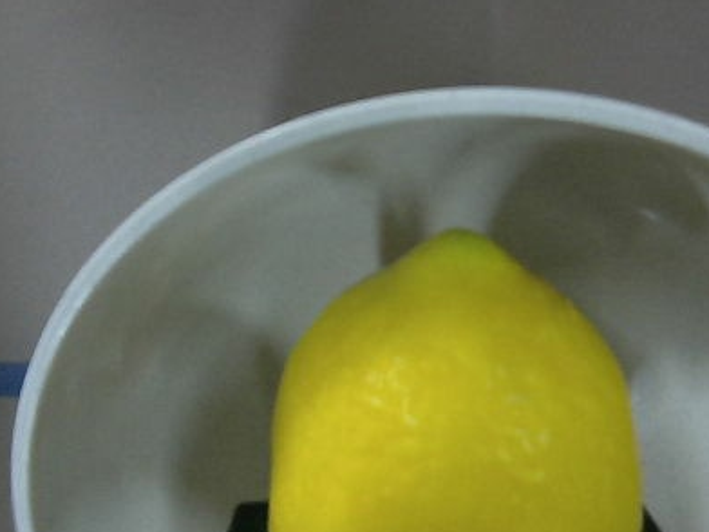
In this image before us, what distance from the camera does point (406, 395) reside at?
0.127m

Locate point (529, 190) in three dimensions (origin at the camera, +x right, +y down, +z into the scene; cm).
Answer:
(3.6, -1.6, 17.5)

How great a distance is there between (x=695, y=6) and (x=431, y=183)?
6.2 centimetres

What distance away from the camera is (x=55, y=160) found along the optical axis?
195mm

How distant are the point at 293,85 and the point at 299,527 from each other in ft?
0.304

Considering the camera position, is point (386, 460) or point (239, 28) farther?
point (239, 28)

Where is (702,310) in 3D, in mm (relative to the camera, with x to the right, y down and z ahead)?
(73, 9, 174)

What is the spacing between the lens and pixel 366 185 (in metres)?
0.179

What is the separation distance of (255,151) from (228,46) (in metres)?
0.075

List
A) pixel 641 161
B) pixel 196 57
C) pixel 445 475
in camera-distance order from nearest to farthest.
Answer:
pixel 445 475
pixel 641 161
pixel 196 57

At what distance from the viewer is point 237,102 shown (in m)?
0.182

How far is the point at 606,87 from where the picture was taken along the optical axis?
0.168 m

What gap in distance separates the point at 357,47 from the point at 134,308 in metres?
0.071

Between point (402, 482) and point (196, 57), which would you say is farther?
point (196, 57)

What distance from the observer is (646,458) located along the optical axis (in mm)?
197

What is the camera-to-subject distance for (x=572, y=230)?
0.580 ft

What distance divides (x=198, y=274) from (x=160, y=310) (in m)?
0.011

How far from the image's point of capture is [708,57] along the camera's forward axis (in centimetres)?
16.3

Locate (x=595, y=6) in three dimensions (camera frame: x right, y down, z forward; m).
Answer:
(0.047, -0.051, 0.163)

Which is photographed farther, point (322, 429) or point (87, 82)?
point (87, 82)

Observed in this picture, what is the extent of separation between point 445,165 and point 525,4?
0.117ft

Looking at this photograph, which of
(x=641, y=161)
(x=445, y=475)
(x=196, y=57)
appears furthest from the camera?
(x=196, y=57)

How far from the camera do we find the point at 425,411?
12.6cm
